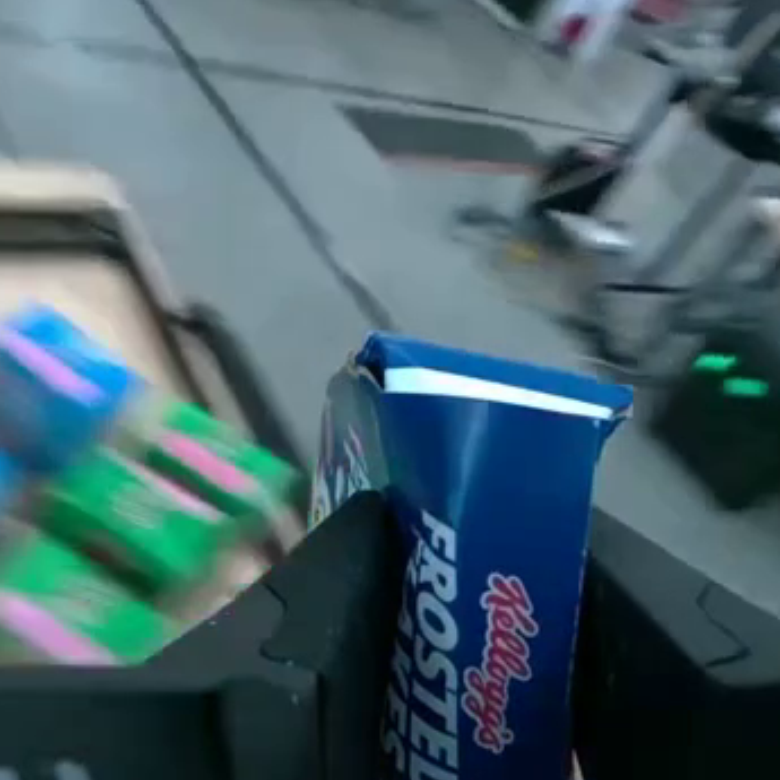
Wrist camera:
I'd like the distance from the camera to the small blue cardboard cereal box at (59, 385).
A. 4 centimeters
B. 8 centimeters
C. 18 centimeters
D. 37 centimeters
D.
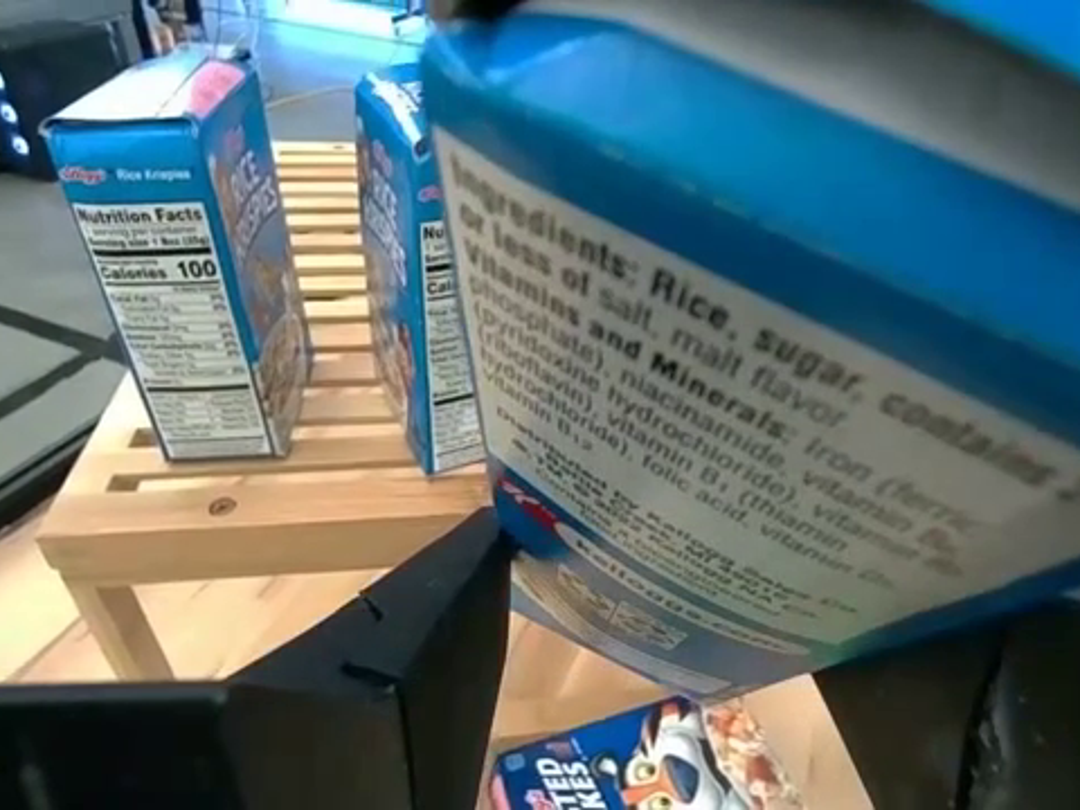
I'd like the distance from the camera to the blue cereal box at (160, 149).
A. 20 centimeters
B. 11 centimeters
A.
